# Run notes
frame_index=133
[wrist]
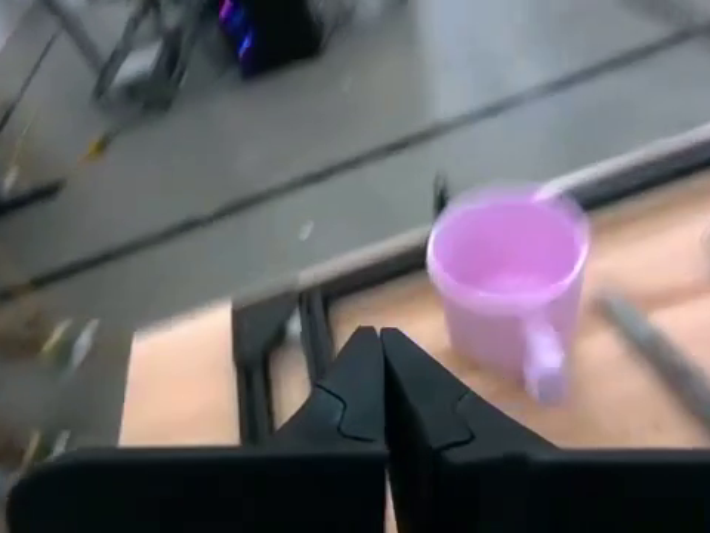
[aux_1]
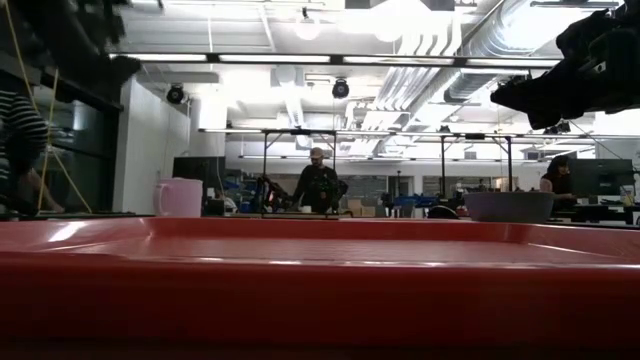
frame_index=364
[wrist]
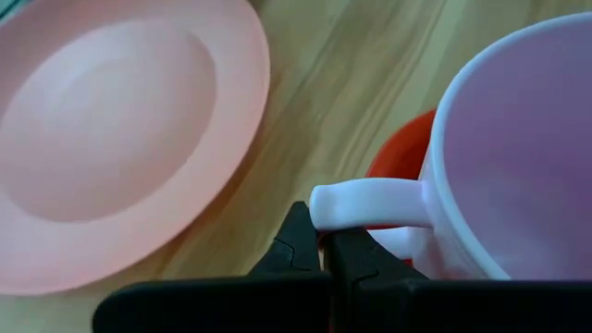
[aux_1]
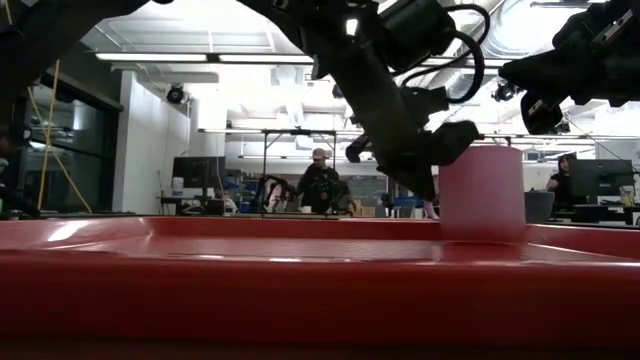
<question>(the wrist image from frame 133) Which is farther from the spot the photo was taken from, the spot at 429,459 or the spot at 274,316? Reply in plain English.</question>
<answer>Farther: the spot at 274,316</answer>
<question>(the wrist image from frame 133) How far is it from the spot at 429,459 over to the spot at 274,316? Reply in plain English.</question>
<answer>roughly 0.34 m</answer>
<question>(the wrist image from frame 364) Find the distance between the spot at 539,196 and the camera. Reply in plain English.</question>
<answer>It's roughly 0.13 m from the lens.</answer>
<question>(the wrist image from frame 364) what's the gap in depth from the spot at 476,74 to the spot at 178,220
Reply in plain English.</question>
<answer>Roughly 0.07 m.</answer>
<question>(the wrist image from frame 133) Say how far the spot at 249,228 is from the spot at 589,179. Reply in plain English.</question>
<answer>Roughly 1.58 m in a straight line.</answer>
